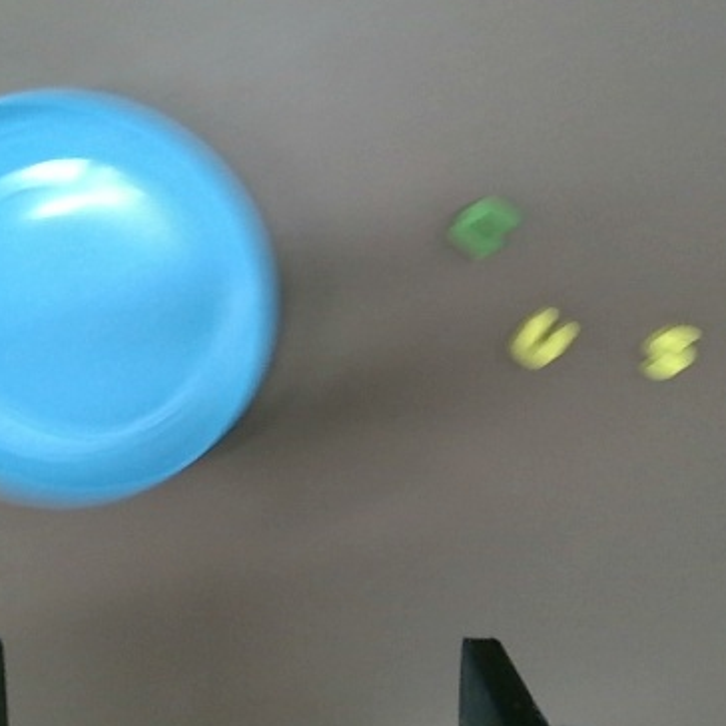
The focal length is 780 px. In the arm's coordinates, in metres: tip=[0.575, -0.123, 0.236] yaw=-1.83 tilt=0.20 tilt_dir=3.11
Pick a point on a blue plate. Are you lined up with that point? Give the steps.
Blue plate: at (54, 296)
Where the gripper would land: (240, 358)
Gap right in the image ≈ -0.091 m
Gap up in the image ≈ 0.032 m
Image right, in the arm's axes = (cos(yaw), sin(yaw)) = (cos(-1.83), sin(-1.83)) = (-0.256, -0.967)
Image up, in the arm's axes = (-sin(yaw), cos(yaw)) = (0.967, -0.256)
Move = gap right · image right + gap up · image up = -0.091 · (-0.256, -0.967) + 0.032 · (0.967, -0.256) = (0.054, 0.080) m
Goal = tip + move = (0.575, -0.123) + (0.054, 0.080) = (0.629, -0.043) m
Length of the move = √(0.054² + 0.080²) = 0.097 m
Lined up (within 0.02 m)? 0.097 ≥ 0.02, so no
